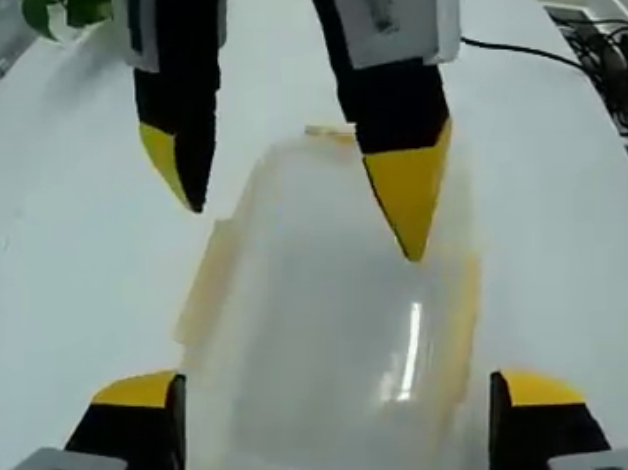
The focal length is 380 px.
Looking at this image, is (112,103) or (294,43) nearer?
(294,43)

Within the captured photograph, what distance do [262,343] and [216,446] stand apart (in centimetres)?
7.3

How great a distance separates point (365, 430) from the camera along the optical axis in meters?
0.184

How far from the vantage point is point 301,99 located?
32.3 centimetres

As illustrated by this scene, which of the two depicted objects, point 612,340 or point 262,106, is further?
point 262,106

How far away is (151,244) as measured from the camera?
28.3 centimetres

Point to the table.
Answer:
[30,251]

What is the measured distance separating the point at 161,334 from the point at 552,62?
16.17 inches

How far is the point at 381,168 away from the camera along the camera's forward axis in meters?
0.092

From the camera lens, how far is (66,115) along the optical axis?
45.6 centimetres

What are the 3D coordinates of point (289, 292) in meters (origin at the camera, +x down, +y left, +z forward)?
(0.036, 0.016, 0.235)

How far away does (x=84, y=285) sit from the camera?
285 millimetres

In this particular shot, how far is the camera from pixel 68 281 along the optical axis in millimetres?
293

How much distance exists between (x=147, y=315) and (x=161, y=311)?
14mm

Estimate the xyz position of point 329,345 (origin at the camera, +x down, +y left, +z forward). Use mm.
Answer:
(64, -8, 212)

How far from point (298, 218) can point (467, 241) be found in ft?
0.377

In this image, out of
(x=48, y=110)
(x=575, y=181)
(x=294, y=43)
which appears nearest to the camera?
(x=575, y=181)

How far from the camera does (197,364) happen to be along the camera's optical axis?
226mm

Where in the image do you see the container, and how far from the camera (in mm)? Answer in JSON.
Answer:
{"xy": [331, 356], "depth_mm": 209}
